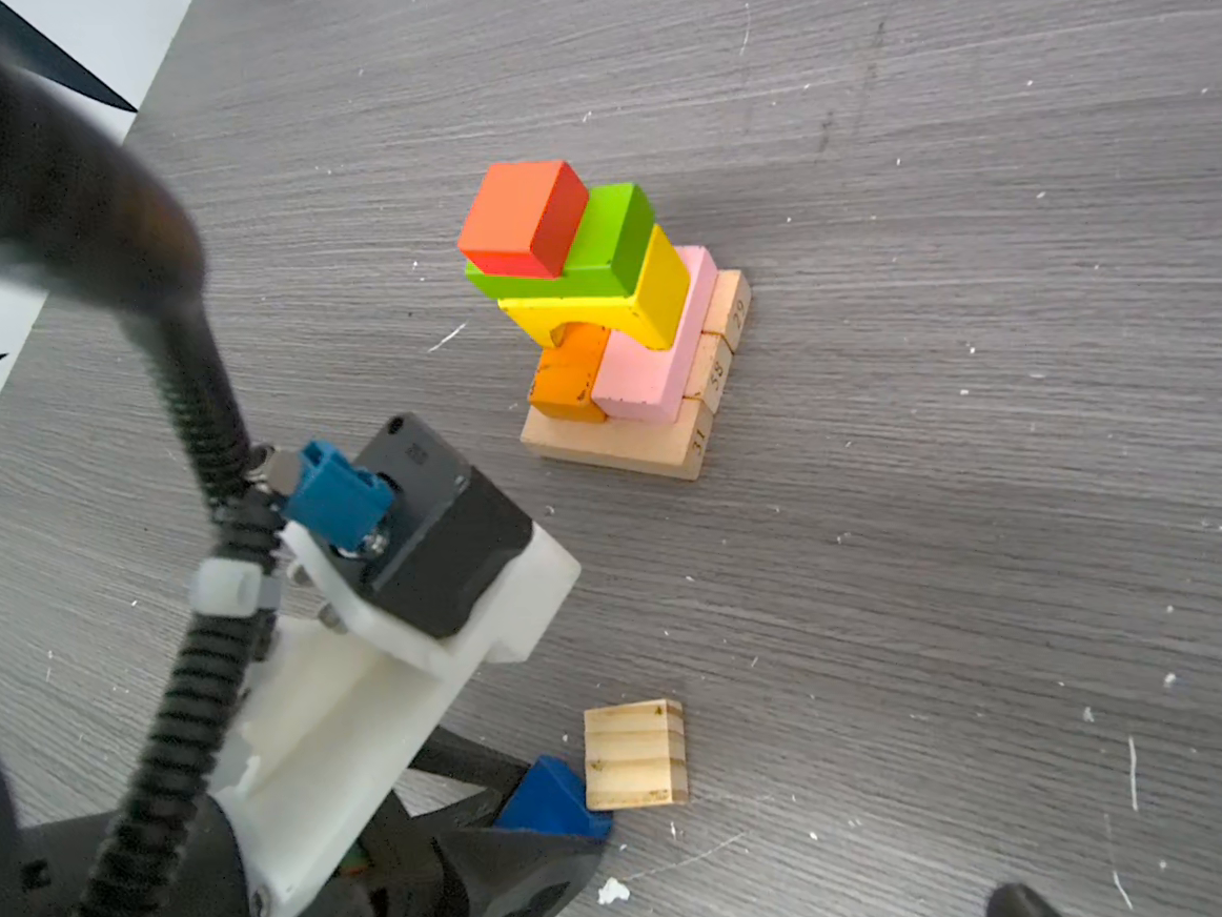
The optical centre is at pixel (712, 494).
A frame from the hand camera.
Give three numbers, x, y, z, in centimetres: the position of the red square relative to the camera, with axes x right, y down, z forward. (-4.6, -8.2, 21.1)
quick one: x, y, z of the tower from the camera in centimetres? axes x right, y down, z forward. (-2.4, -6.1, 23.5)
